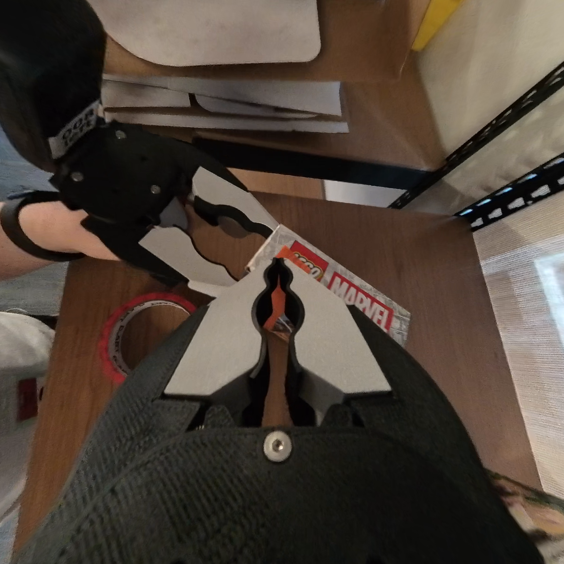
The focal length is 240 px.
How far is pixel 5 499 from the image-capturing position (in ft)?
1.04

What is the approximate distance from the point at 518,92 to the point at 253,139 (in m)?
0.42

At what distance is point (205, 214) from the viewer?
0.20 m

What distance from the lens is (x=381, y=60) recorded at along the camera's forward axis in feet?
0.91

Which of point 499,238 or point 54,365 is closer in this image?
point 54,365

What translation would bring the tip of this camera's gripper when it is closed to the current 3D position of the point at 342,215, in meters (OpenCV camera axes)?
(0.096, -0.089, 0.213)

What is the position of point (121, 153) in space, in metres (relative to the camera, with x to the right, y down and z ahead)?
(-0.105, -0.084, 0.155)

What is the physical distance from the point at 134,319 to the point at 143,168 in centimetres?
16.8

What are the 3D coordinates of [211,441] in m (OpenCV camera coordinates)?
(-0.015, 0.034, 0.051)

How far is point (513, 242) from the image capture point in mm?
374

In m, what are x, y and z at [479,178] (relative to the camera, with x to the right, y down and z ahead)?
(0.355, -0.185, 0.424)

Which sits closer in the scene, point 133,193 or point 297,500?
point 297,500

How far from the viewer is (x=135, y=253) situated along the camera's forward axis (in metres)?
0.15

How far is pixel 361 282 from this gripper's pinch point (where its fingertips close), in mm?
65

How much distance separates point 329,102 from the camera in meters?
0.34

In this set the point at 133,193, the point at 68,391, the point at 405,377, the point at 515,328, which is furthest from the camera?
the point at 515,328

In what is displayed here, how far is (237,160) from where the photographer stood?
1.297ft

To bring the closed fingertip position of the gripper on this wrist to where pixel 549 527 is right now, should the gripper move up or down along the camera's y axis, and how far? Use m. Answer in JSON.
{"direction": "down", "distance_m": 0.193}

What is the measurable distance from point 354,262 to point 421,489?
0.32 m

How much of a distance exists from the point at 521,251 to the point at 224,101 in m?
0.48

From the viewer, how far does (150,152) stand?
0.16 m

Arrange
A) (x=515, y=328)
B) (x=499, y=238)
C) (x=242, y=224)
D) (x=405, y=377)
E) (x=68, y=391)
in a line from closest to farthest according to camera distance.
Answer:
(x=405, y=377), (x=242, y=224), (x=68, y=391), (x=515, y=328), (x=499, y=238)

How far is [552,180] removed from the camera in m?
0.33

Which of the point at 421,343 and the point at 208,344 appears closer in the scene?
the point at 208,344

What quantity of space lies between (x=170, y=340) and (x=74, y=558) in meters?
0.05

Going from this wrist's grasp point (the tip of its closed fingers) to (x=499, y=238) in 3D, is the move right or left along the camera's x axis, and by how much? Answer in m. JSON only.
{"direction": "right", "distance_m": 0.363}

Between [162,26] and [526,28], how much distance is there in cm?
52.6
